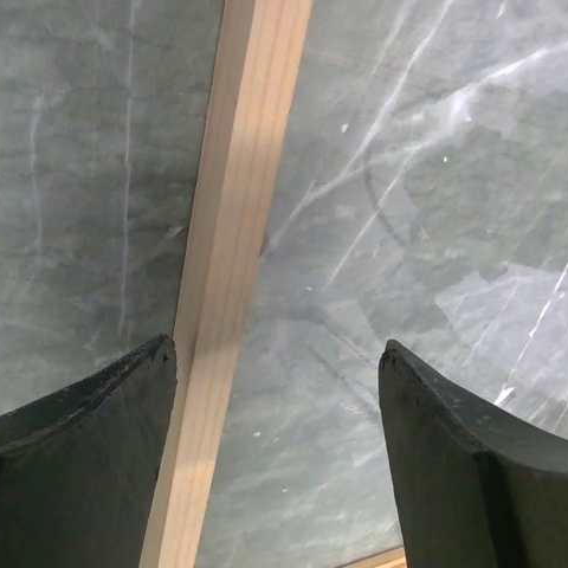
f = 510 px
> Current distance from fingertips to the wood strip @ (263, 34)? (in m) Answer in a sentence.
The distance from the fingertips to the wood strip @ (263, 34) is 0.083 metres.
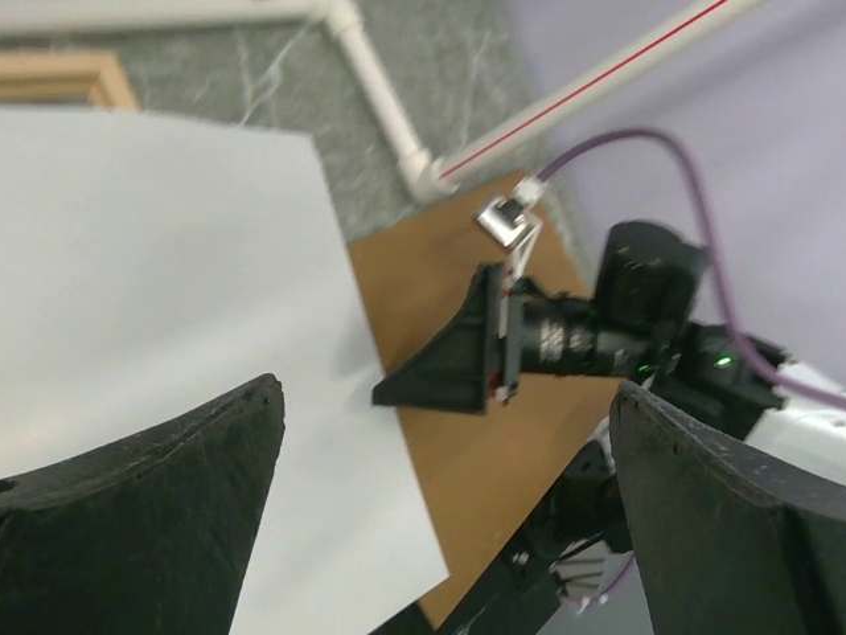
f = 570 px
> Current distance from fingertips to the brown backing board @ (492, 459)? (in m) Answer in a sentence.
The distance from the fingertips to the brown backing board @ (492, 459) is 0.412 metres.
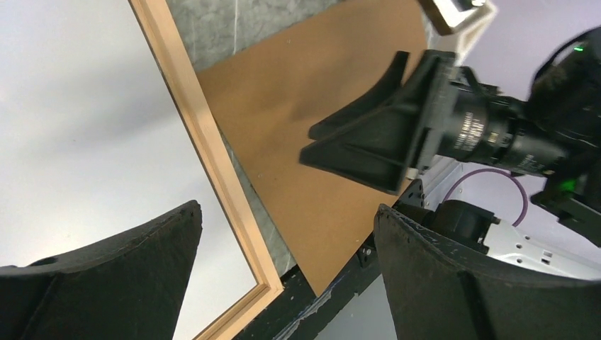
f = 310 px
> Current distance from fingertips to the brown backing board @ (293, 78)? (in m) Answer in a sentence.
The distance from the fingertips to the brown backing board @ (293, 78) is 0.229 metres.
